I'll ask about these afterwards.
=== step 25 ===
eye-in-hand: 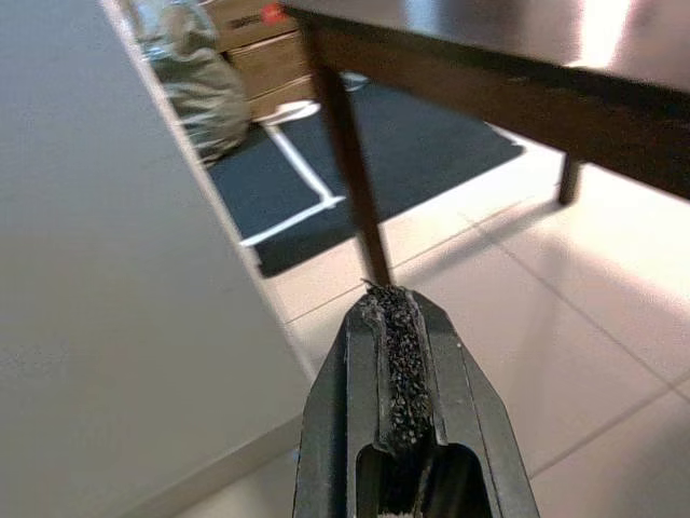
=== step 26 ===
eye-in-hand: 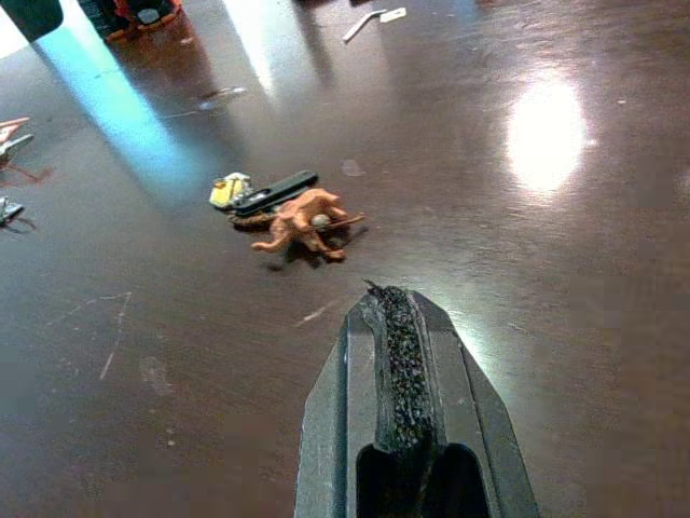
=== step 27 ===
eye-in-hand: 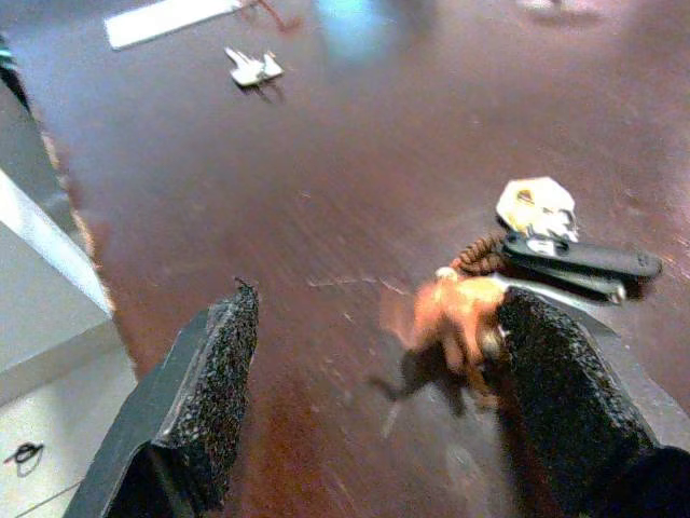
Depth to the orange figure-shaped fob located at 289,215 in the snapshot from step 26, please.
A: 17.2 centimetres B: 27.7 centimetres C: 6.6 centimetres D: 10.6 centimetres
A
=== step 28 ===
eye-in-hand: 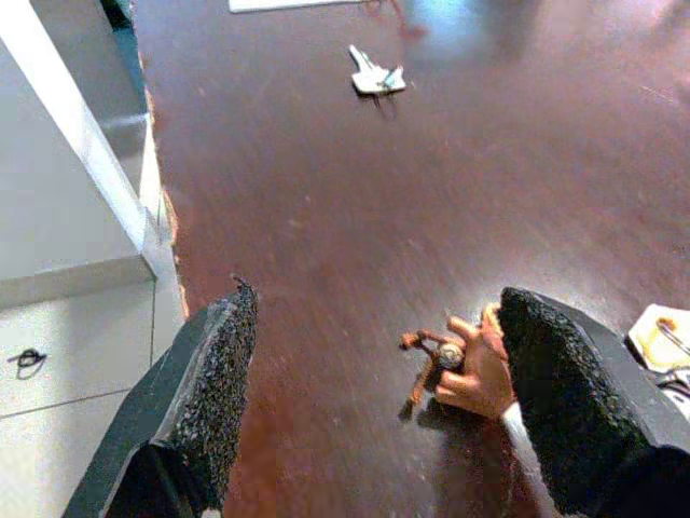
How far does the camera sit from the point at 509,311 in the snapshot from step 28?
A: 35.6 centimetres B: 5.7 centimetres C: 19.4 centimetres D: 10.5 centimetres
D
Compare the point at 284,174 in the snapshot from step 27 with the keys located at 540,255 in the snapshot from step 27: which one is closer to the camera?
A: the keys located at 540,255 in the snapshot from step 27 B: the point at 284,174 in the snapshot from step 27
A
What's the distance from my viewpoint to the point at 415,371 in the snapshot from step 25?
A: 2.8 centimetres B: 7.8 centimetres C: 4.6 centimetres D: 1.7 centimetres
B
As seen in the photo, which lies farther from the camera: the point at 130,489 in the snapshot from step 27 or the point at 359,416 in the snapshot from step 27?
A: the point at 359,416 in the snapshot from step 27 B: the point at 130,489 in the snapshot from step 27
A
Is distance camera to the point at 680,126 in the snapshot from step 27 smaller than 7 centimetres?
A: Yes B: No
B
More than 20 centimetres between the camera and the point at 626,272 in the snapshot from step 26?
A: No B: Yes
A
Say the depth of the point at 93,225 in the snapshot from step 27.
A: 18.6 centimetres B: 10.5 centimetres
A
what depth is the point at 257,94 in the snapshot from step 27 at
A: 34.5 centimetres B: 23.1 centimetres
B
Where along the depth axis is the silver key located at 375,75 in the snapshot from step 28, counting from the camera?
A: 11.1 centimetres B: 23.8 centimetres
B
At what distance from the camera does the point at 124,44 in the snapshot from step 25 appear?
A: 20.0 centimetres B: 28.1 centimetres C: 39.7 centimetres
C
